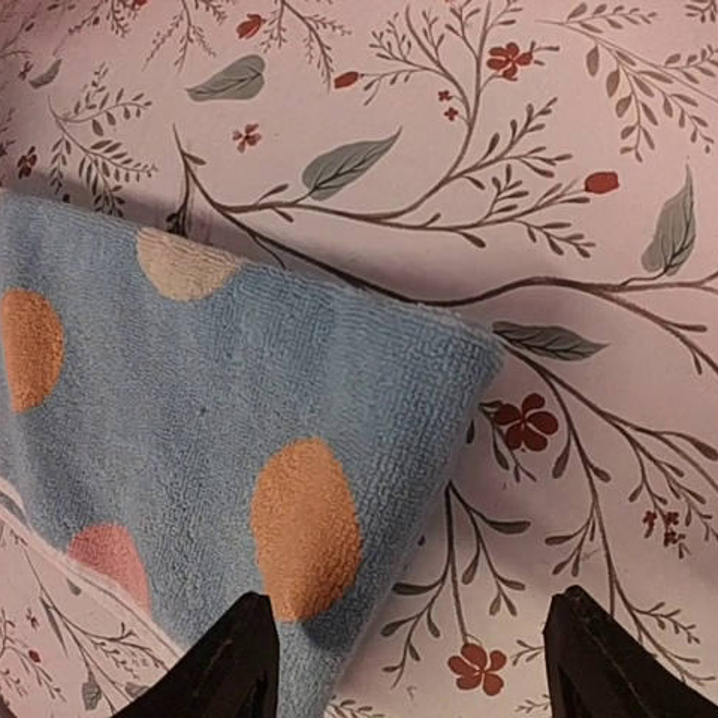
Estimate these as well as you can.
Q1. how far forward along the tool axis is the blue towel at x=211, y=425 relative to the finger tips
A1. Approx. 2.1 inches.

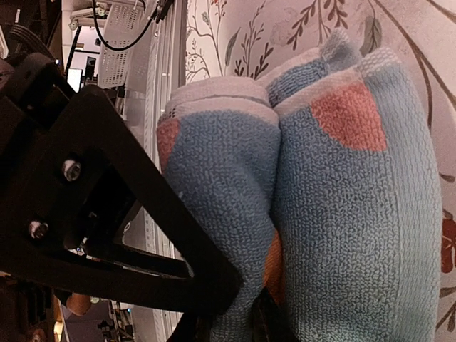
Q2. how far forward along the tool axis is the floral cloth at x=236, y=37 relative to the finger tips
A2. Approx. 4.3 inches.

